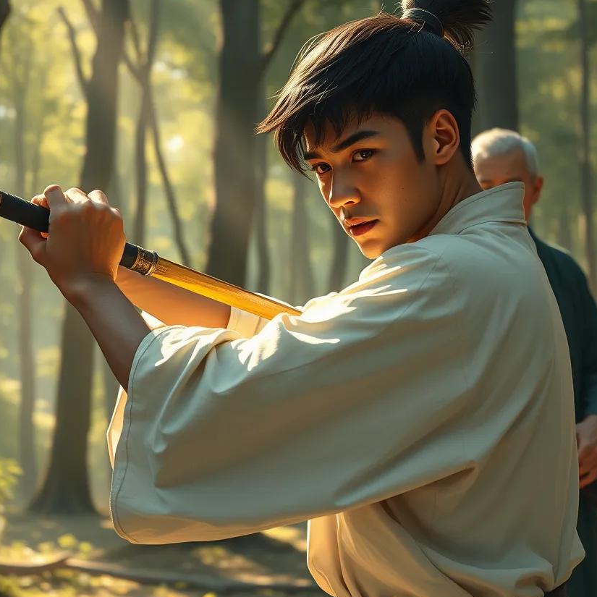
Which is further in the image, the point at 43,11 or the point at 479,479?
the point at 43,11

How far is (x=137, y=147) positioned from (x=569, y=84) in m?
14.7

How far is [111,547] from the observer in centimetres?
1158

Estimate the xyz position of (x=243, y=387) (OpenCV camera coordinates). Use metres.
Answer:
(-0.08, 0.13, 1.65)

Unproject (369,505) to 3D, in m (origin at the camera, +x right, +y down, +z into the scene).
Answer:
(0.11, 0.33, 1.75)

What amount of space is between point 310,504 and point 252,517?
9 cm

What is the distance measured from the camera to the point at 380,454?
1.65 metres

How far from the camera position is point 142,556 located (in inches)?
399

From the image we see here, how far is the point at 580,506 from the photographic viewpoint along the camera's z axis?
12.5 feet

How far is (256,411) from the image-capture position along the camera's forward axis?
1.66 metres

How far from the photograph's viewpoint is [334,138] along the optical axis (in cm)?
188

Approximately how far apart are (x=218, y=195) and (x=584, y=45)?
1272cm

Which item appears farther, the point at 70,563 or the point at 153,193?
the point at 153,193

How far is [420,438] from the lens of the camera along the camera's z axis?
5.49 feet

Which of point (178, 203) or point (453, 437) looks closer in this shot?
point (453, 437)

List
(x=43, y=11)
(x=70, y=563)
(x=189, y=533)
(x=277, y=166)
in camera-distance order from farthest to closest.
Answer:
(x=277, y=166), (x=43, y=11), (x=70, y=563), (x=189, y=533)

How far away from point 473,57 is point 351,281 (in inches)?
1269

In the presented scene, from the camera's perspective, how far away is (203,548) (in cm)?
1028

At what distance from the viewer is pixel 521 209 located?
80.2 inches

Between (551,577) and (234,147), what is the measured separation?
29.7 feet

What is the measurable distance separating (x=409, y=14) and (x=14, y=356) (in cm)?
5065

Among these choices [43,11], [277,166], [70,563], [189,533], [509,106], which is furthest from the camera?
[277,166]

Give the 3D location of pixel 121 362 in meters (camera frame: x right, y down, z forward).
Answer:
(-0.28, 0.10, 1.73)
